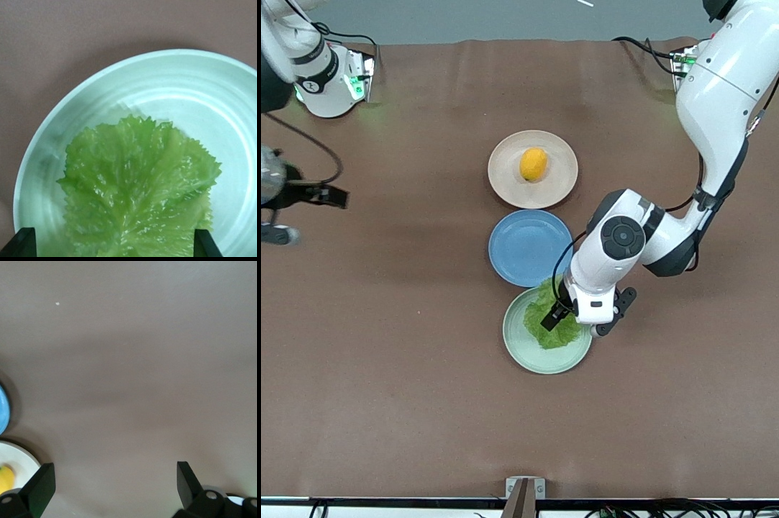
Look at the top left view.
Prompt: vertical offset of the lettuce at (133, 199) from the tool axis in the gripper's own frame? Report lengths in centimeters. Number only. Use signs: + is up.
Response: 2.9

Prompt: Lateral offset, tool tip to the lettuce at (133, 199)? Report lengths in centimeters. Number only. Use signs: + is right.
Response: 1.1

